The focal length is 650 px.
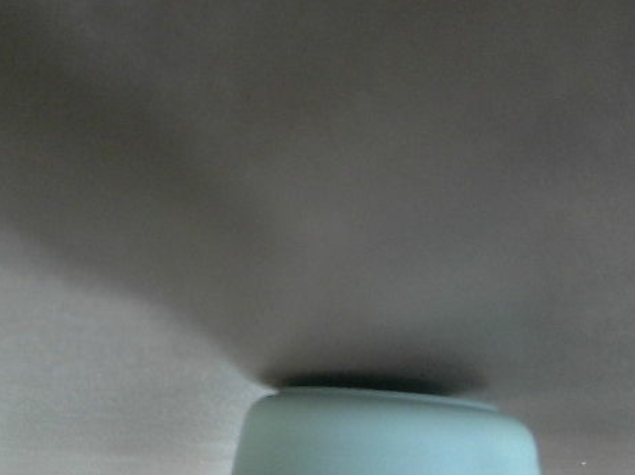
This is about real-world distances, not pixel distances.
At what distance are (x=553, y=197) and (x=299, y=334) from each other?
51mm

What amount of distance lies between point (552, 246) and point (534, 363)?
5.6 centimetres

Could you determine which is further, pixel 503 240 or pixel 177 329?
pixel 177 329

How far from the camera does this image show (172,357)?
0.11m

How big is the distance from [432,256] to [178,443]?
22.7 centimetres

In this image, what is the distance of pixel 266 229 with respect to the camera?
0.06m

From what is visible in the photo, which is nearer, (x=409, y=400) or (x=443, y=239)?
(x=443, y=239)

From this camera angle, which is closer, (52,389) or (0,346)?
(0,346)

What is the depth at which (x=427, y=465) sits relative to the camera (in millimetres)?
94

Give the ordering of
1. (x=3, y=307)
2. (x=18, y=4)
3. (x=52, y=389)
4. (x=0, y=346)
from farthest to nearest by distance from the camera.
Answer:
(x=52, y=389) → (x=0, y=346) → (x=3, y=307) → (x=18, y=4)

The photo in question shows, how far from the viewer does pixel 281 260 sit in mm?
69

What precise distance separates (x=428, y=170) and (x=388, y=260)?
0.78 inches

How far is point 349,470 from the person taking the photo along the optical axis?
0.09 meters

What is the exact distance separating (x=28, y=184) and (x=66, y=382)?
3.90 inches

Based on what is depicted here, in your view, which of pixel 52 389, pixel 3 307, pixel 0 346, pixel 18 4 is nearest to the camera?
pixel 18 4

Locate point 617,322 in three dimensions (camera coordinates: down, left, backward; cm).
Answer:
(1.2, -4.1, -9.0)

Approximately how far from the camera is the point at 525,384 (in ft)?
0.44

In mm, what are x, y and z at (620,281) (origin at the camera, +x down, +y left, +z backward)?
(5, -34, -75)

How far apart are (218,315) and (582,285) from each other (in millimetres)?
46

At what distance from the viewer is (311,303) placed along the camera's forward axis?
83 mm

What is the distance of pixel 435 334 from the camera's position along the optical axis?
0.317 feet

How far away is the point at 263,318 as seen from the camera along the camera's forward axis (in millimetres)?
90

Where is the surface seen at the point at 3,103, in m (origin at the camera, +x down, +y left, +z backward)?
(-0.009, 0.021, -0.043)
